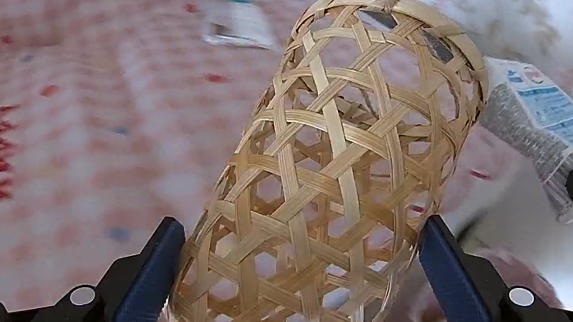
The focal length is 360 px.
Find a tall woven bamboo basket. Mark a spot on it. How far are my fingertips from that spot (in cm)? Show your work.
Where the fingertips would meet: at (299, 223), depth: about 13.1 cm
Tall woven bamboo basket: at (298, 254), depth: about 9.1 cm
Ahead = object depth - fingertip depth = 9.1 - 13.1 = -4.0 cm
Right of the fingertips: about 0.0 cm
Down from the fingertips: about -0.2 cm
Straight-line distance = sqrt(ahead^2 + right^2 + down^2) = sqrt((-4.0)^2 + 0.0^2 + (-0.2)^2) = 4.0 cm
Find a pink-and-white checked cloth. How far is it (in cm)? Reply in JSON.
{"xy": [96, 118], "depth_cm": 23.1}
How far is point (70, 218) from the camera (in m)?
0.17
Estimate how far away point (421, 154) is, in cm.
10.3
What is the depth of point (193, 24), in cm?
38.2
